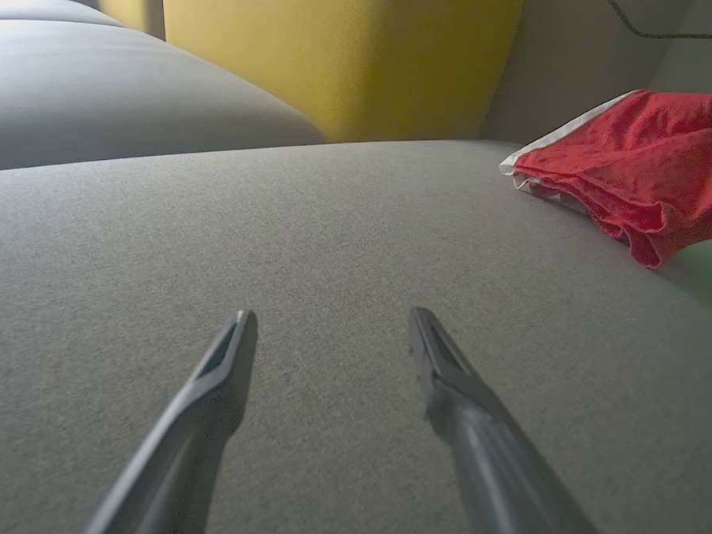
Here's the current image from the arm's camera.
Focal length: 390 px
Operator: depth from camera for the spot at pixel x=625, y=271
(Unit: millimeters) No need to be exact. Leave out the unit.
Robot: 293
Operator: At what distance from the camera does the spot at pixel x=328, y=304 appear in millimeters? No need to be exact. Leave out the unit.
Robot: 184
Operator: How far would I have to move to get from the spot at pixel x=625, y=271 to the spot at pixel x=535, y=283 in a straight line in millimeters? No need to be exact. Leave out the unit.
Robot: 101
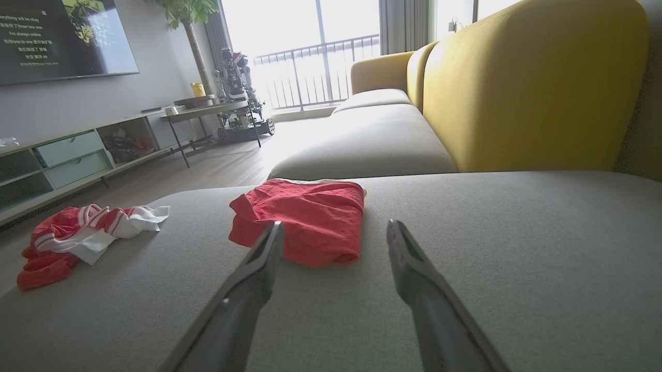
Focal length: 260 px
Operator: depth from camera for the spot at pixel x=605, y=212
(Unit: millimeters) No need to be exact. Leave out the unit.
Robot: 307
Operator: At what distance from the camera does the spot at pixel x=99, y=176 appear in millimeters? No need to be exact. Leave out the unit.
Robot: 1801
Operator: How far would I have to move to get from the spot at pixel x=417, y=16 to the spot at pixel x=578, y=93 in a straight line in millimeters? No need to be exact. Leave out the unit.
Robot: 2976
